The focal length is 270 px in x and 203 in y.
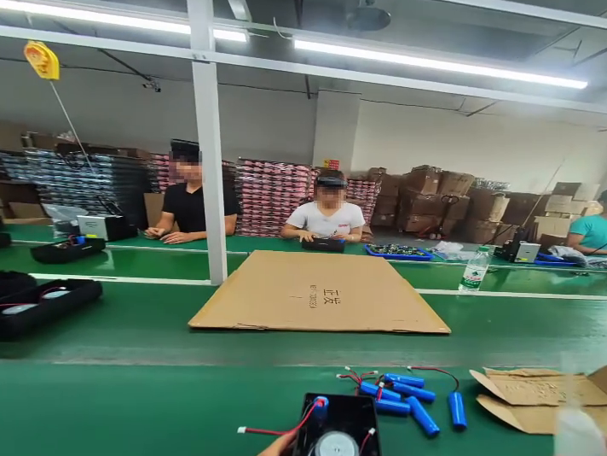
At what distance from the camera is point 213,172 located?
78.6cm

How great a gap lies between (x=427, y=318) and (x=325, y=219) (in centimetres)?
100.8

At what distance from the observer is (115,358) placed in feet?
1.71

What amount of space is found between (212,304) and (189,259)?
2.582 ft

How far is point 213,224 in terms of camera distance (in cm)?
82.0

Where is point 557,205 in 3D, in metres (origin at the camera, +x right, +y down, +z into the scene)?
(5.918, -0.704, 5.603)

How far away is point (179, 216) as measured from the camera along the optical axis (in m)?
1.83

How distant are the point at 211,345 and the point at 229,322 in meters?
0.08

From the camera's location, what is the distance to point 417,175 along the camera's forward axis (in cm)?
523.4

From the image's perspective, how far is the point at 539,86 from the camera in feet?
3.11

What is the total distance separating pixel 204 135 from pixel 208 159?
0.237ft

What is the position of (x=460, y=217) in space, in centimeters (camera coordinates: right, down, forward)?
(318.4, -26.7, 509.4)

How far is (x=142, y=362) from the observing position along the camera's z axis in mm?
506

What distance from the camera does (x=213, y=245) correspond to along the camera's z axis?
0.84 metres

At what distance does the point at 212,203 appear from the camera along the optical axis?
0.81m

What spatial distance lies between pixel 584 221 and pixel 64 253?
308.0 cm

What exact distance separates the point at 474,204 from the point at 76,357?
246.91 inches

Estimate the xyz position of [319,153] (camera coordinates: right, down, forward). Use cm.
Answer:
(41.6, -209.6, 622.4)
